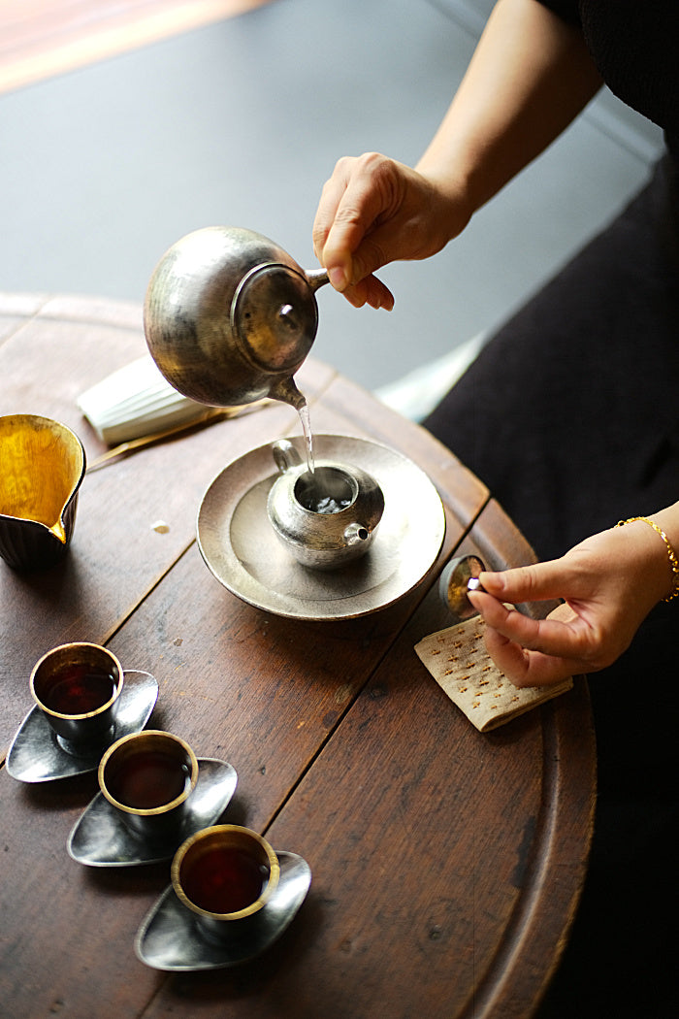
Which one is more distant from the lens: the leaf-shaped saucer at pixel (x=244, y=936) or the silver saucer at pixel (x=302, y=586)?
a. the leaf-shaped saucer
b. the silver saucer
b. the silver saucer

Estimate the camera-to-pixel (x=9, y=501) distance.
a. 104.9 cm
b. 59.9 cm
a. 104.9 cm

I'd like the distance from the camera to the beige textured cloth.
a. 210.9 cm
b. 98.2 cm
b. 98.2 cm

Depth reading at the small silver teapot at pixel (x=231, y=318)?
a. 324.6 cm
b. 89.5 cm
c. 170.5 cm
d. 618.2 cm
b. 89.5 cm

